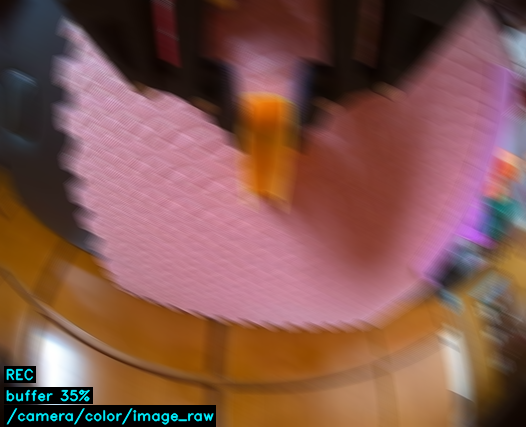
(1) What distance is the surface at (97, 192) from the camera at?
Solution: 6.0 inches
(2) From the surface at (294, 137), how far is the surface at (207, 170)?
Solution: 2.8 inches
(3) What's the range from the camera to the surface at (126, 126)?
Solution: 4.6 inches
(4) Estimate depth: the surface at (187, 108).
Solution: 4.5 inches
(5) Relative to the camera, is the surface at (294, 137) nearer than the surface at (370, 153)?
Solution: yes
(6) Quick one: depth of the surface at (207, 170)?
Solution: 5.6 inches
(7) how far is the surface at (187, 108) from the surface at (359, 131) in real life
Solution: 4.6 inches
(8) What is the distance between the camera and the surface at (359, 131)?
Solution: 4.9 inches
